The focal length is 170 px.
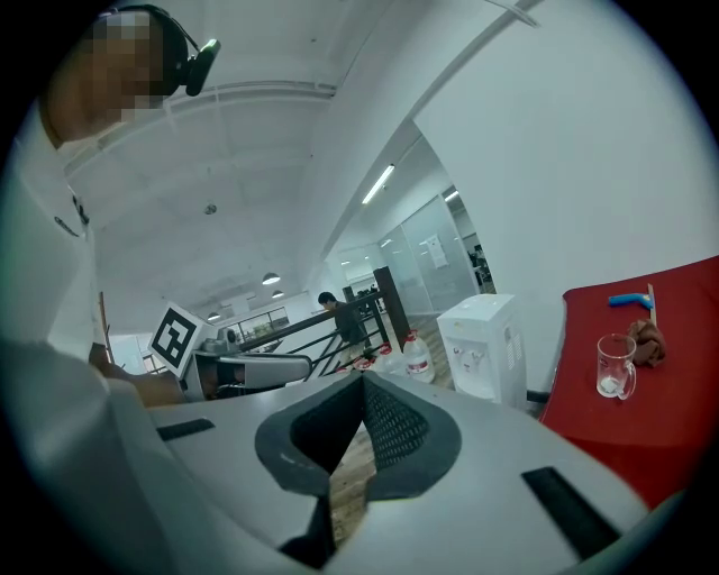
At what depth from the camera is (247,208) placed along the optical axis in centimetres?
284.2

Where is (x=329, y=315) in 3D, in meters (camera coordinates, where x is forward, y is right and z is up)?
(1.621, -0.309, -0.238)

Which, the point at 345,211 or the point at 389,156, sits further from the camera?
the point at 345,211

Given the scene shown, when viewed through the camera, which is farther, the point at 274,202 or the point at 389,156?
the point at 274,202

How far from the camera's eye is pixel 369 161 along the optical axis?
1.34 metres

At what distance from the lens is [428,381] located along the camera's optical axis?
1462 millimetres

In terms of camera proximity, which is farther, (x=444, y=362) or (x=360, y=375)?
(x=444, y=362)

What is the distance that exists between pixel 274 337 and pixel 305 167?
9.788 ft

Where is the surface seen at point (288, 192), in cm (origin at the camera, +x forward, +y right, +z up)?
(303.6, -150.3, 201.3)

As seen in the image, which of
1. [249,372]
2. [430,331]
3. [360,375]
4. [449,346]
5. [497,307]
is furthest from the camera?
[430,331]

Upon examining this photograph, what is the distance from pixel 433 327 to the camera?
294.1 centimetres

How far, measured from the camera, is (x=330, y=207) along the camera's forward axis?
2.29 metres

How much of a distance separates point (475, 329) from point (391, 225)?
380.7 cm

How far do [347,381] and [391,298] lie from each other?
1.83 metres

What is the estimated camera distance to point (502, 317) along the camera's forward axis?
0.55 meters

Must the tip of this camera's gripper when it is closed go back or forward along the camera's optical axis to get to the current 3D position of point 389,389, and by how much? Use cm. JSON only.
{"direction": "back", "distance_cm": 2.3}

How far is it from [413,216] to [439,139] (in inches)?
108.22

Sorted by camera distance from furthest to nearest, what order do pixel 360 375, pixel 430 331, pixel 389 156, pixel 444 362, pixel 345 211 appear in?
pixel 430 331 → pixel 345 211 → pixel 444 362 → pixel 389 156 → pixel 360 375

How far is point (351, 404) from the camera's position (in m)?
0.09

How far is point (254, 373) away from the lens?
148mm

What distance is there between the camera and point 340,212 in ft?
6.91

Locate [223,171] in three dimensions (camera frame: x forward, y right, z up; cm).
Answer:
(183.6, -211.6, 182.7)

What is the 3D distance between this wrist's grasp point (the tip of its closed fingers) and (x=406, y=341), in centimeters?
161.3

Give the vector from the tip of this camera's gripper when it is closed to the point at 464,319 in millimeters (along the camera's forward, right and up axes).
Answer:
(508, 420, -63)

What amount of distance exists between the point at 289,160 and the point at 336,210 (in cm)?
142.7

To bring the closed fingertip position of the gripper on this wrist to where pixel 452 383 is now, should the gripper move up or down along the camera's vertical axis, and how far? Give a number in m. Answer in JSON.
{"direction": "down", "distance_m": 0.787}
